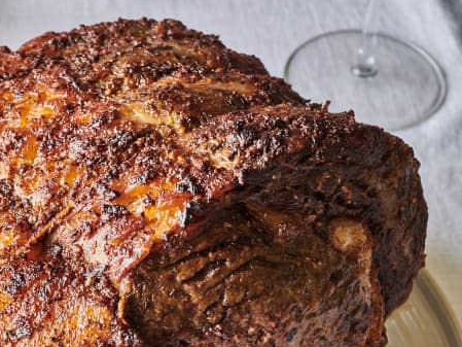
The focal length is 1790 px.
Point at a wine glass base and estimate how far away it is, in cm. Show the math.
Pixel: (374, 94)
Endpoints: (287, 61), (443, 96)
Size in the image = sqrt((443 - 287)^2 + (96 - 61)^2) = 160 px
Physical size ≈ 7.5 cm
Depth = focal length * physical size / size in the image = 1790 * 7.5 / 160 = 83.9 cm
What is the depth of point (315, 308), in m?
0.576
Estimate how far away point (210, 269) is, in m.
0.568
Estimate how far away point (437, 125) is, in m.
0.816
